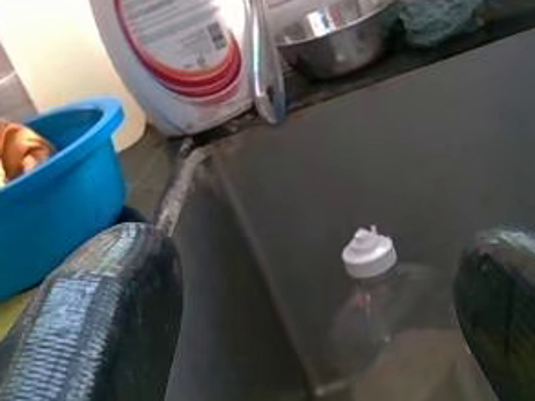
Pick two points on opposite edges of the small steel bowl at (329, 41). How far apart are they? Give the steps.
Real size ≈ 7.5 cm
Opposite edges: (286, 58), (397, 17)
Apparent size = √((397 - 286)² + (58 - 17)²) = 118 px
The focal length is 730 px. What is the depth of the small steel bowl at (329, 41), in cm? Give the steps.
Distance = focal length · real size / apparent size = 730 · 7.5 / 118 = 46.4 cm
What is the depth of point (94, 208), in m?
0.36
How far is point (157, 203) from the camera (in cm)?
40.4
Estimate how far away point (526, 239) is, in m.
0.09
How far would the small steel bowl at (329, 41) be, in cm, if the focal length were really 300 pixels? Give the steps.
Distance = focal length · real size / apparent size = 300 · 7.5 / 118 = 19.1 cm
